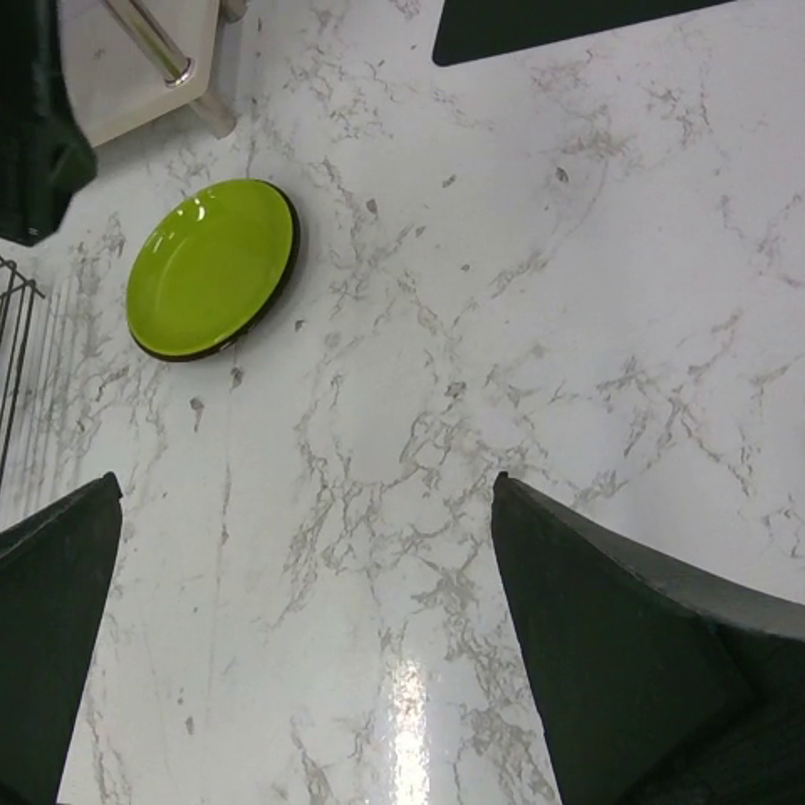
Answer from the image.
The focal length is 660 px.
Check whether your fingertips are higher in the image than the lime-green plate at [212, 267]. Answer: no
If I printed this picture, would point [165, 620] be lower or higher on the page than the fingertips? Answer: lower
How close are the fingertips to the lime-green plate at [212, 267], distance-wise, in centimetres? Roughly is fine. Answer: 39
